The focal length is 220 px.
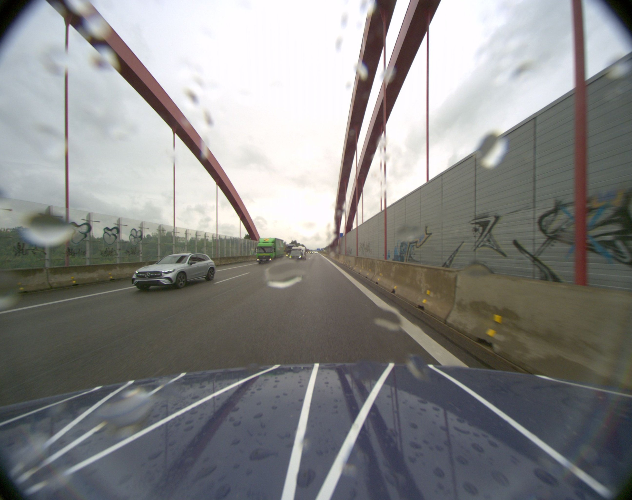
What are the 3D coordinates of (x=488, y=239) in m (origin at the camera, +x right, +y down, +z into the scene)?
(5.18, -0.38, 6.72)

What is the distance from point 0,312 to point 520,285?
15.5 metres

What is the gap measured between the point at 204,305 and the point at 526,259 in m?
9.20

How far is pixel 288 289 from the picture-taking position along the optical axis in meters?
9.77

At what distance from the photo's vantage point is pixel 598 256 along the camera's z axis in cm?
404

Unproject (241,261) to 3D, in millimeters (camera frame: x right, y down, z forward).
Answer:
(-12177, 1524, 35912)

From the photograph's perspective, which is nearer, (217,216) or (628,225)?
(628,225)

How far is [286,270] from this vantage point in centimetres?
1947

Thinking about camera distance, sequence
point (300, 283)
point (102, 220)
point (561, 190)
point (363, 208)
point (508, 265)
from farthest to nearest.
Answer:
point (363, 208), point (102, 220), point (300, 283), point (508, 265), point (561, 190)

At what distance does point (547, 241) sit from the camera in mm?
5013

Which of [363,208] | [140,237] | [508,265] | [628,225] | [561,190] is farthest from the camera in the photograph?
[363,208]

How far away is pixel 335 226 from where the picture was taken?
157 feet

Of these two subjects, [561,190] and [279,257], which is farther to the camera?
[279,257]

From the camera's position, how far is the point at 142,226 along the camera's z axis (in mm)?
17426

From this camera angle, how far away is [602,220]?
4.02 metres

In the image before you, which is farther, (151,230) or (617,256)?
(151,230)

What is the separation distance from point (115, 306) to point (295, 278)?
8.22m

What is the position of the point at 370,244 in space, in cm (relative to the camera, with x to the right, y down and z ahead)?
(538, -80, 2218)

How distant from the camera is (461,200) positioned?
26.1ft

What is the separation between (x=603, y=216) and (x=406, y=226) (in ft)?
29.9

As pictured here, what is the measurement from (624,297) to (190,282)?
13427 millimetres

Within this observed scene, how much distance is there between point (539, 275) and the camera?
202 inches

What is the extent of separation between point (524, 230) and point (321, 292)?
6.43 metres
